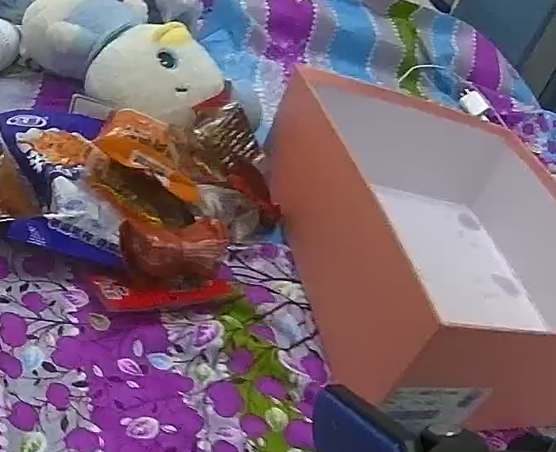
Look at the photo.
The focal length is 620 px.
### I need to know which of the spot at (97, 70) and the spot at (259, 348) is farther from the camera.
My answer is the spot at (97, 70).

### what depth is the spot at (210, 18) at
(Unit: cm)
Depth: 83 cm.

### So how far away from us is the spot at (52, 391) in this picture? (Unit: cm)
36 cm.

